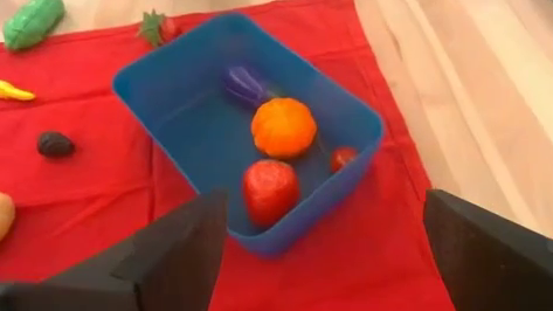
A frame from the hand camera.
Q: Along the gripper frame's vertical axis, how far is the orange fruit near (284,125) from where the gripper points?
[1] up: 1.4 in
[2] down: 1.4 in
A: 2
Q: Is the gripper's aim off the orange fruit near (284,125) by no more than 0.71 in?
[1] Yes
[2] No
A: 2
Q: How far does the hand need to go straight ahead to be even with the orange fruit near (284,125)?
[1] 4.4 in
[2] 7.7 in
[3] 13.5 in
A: 2
